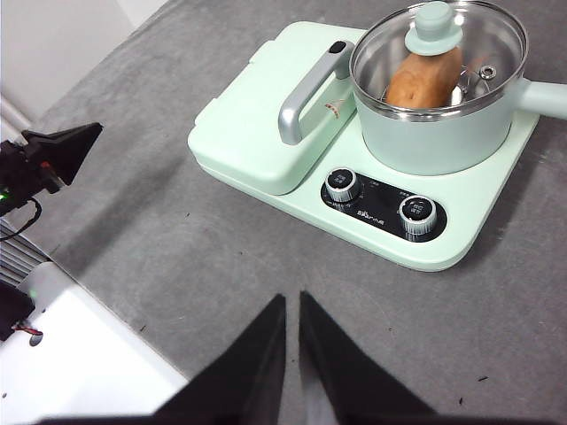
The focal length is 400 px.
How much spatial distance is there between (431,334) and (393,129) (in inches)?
7.72

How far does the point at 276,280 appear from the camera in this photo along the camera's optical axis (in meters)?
0.456

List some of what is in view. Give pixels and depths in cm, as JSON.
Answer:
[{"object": "orange-brown potato", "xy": [423, 79], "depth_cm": 37.1}, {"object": "steamer", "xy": [436, 40], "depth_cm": 34.9}]

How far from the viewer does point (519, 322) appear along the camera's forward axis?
14.28 inches

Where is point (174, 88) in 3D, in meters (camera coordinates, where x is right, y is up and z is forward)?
(-0.210, 0.222, 0.726)

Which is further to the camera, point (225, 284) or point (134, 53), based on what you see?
point (134, 53)

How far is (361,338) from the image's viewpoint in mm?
395

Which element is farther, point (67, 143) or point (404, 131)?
point (67, 143)

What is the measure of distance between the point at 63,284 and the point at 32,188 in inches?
6.40

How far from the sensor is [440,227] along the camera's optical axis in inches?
14.64

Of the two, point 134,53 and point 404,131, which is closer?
point 404,131

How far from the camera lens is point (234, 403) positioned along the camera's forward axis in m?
0.069

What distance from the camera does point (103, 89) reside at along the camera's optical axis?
795mm

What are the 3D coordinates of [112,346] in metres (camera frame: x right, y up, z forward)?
(-0.209, -0.160, 0.472)

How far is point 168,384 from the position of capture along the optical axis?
0.427m

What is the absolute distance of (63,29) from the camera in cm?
132.5

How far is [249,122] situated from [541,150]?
334mm

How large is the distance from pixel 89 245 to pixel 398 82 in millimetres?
466
